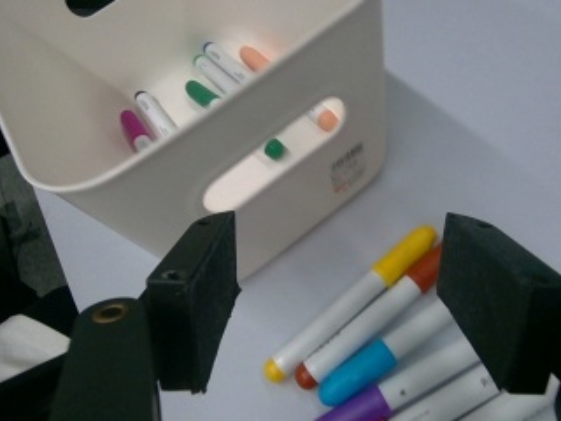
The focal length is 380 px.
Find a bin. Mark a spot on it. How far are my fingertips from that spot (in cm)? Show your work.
Where the fingertips would meet: pixel (331, 233), depth ≈ 11.2 cm
Bin: pixel (67, 64), depth ≈ 32.2 cm
Forward = object depth - fingertip depth = 32.2 - 11.2 = 21.0 cm
Right of the fingertips ≈ -20.8 cm
Down from the fingertips ≈ -13.1 cm
Straight-line distance = sqrt(forward^2 + right^2 + down^2) = sqrt(21.0^2 + (-20.8)^2 + (-13.1)^2) = 32.3 cm
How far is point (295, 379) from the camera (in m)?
0.229
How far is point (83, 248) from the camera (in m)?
0.315
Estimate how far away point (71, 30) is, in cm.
31.2
